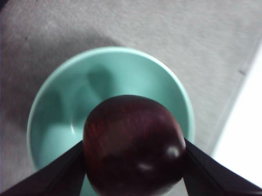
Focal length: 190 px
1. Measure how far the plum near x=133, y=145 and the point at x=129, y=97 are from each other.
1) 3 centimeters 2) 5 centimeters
1
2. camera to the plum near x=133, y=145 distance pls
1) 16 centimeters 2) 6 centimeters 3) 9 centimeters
3
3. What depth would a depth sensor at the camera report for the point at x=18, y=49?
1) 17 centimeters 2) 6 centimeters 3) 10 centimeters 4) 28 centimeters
1
